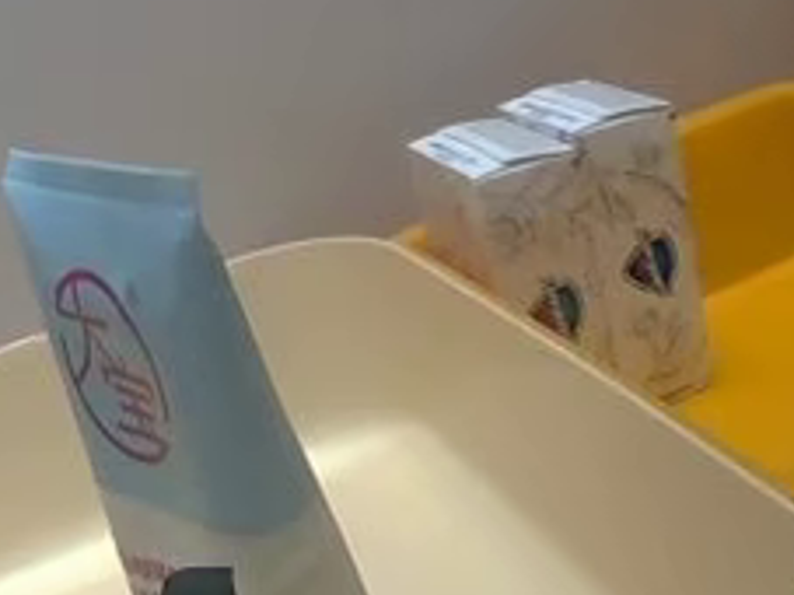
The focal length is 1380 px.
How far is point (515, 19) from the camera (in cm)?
49.7
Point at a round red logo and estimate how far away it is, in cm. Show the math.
Location: (113, 376)
Opposite edges: (60, 277), (160, 457)
Size in pixels = sqrt((160 - 60)^2 + (457 - 277)^2) = 206 px
Real size ≈ 3.8 cm
Distance = focal length * real size / size in pixels = 1380 * 3.8 / 206 = 25.5 cm
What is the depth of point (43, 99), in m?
0.44
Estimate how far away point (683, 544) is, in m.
0.31
